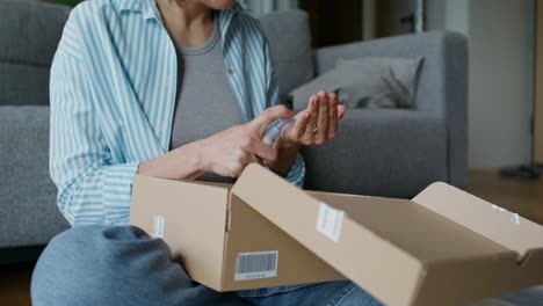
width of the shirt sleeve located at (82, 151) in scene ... 0.6 ft
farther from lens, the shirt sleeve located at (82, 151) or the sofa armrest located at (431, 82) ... the sofa armrest
